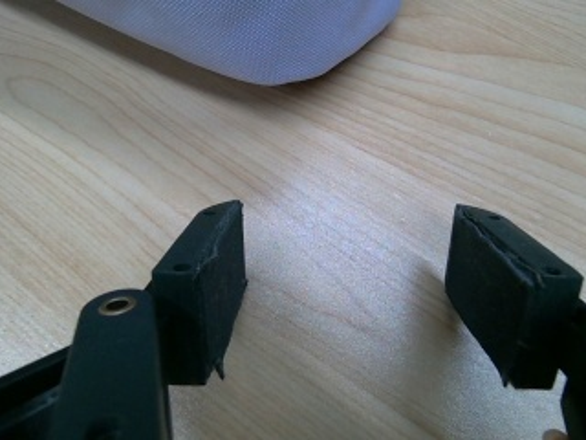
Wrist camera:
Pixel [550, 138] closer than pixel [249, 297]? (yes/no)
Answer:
No
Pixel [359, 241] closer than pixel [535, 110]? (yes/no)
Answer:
Yes
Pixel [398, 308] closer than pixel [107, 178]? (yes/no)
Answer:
Yes
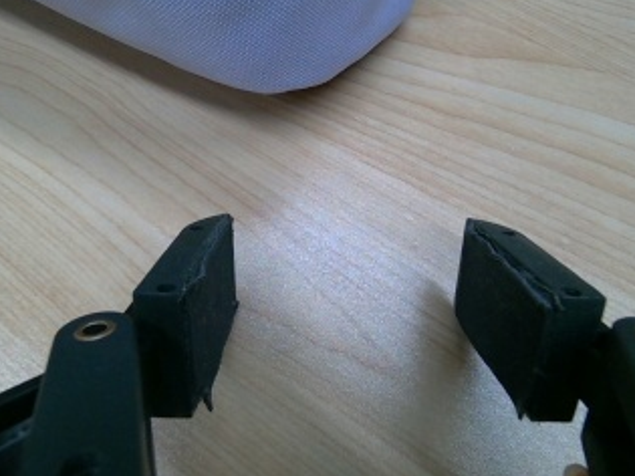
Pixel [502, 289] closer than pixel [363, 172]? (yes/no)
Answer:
Yes
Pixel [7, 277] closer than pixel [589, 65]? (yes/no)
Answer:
Yes
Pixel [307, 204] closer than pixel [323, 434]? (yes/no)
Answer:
No
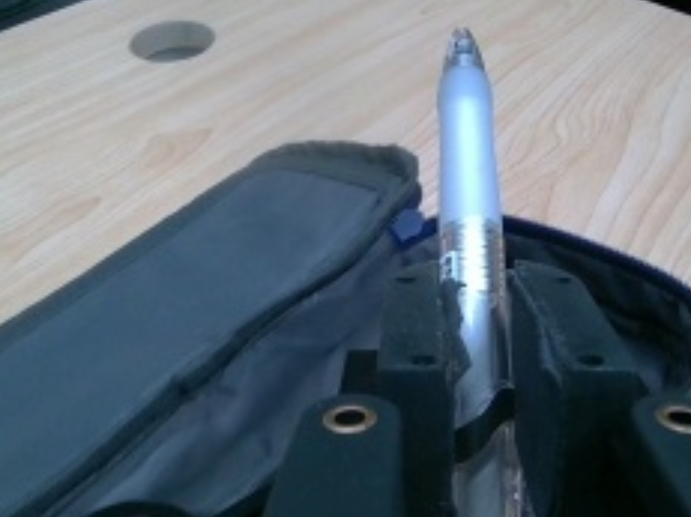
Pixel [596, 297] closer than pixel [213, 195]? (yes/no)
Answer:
Yes
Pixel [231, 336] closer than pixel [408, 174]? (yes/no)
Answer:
Yes
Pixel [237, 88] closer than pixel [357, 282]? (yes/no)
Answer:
No
